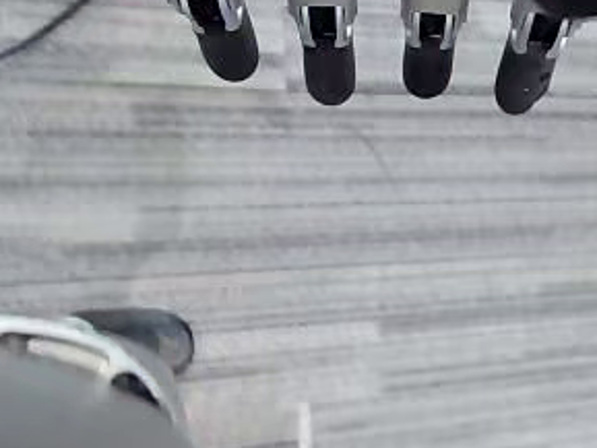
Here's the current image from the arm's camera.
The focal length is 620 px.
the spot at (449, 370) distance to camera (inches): 24.3
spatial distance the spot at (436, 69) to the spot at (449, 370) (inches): 19.3
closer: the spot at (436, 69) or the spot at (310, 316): spot at (436, 69)
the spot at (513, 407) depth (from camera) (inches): 24.4
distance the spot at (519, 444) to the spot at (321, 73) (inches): 21.5
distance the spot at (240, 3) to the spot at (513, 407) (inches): 22.5
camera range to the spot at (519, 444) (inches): 24.2
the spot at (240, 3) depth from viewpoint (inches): 6.1
